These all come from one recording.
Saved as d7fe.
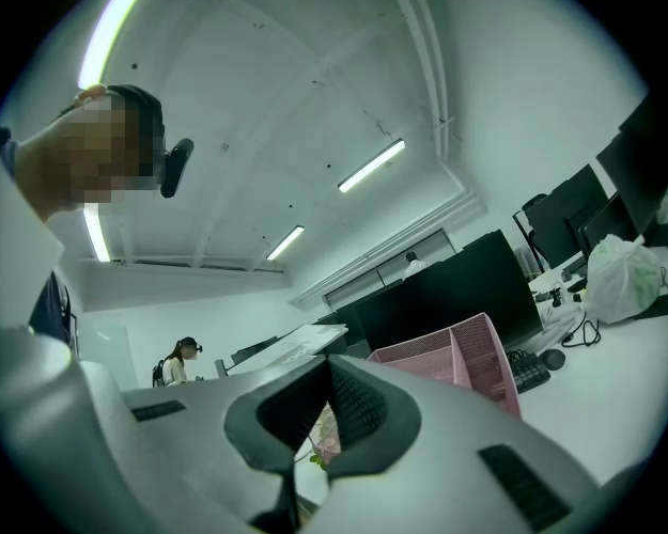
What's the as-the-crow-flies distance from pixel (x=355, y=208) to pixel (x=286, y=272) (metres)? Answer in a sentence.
The distance of pixel (x=355, y=208) from pixel (x=286, y=272) is about 2.61 meters.
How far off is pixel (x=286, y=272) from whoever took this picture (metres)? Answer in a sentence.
Pixel (x=286, y=272) sits 4.57 meters from the camera.
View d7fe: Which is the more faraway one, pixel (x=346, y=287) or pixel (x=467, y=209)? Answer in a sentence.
Seen from the camera, of pixel (x=346, y=287) and pixel (x=467, y=209) the further one is pixel (x=346, y=287).
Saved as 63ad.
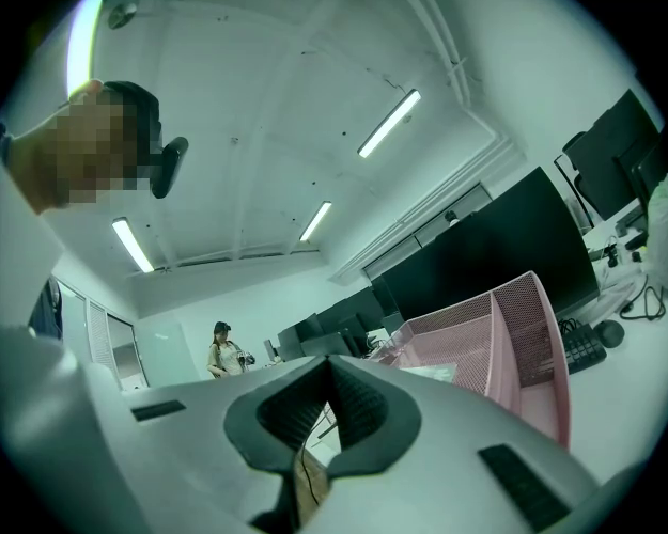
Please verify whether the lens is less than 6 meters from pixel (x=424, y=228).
Yes.
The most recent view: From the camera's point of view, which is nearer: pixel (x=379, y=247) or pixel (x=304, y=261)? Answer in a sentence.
The nearer to the camera, of pixel (x=379, y=247) and pixel (x=304, y=261), is pixel (x=379, y=247).
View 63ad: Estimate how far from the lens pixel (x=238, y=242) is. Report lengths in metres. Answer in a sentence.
From the look of it, pixel (x=238, y=242) is 2.99 meters from the camera.
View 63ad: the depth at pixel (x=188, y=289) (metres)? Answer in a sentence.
The scene depth at pixel (x=188, y=289) is 2.57 meters.
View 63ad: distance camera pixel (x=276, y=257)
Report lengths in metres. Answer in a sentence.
In camera coordinates, pixel (x=276, y=257) has a depth of 4.03 meters.
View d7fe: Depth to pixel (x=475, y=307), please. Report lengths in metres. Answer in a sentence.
Measured from the camera, pixel (x=475, y=307) is 0.34 meters away.
